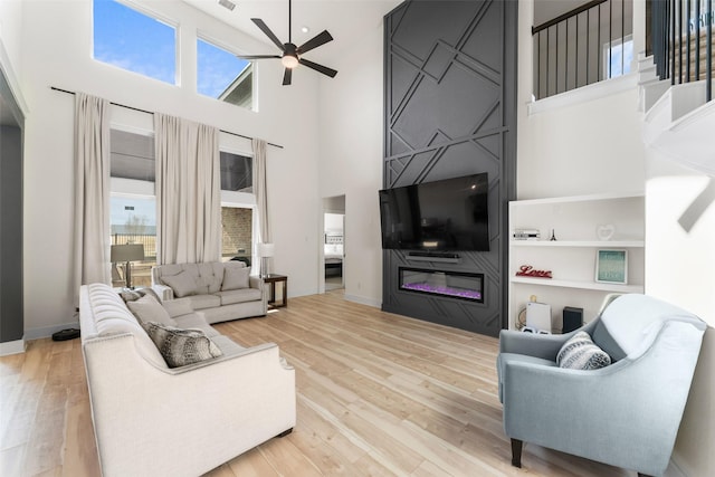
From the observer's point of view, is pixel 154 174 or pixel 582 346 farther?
pixel 154 174

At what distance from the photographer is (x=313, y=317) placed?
15.5 ft

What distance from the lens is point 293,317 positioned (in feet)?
15.6

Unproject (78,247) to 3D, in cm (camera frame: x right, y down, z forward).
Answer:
(-383, 12, 398)

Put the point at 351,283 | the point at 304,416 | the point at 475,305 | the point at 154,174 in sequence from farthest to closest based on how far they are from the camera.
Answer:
the point at 351,283
the point at 154,174
the point at 475,305
the point at 304,416

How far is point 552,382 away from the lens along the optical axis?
1.51 meters

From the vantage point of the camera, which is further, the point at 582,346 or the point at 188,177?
the point at 188,177

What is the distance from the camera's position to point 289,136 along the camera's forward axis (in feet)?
21.2

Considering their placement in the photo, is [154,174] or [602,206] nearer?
[602,206]

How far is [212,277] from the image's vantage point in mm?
4840

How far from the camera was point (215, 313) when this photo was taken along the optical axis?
14.3ft

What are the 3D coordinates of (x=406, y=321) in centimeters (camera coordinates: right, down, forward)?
(76, 130, 454)

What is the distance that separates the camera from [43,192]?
3846 mm

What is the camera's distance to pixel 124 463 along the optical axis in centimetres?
134

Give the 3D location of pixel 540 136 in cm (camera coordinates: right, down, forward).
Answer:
(236, -131, 374)

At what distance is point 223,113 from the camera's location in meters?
5.49

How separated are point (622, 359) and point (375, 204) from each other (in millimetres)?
4397

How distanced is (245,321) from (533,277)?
4200 mm

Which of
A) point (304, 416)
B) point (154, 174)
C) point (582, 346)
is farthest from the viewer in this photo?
point (154, 174)

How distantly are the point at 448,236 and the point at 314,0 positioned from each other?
176 inches

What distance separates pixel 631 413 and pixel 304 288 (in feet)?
19.1

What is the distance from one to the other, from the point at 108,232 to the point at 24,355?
68.2 inches

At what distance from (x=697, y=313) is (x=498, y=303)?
2.43 m
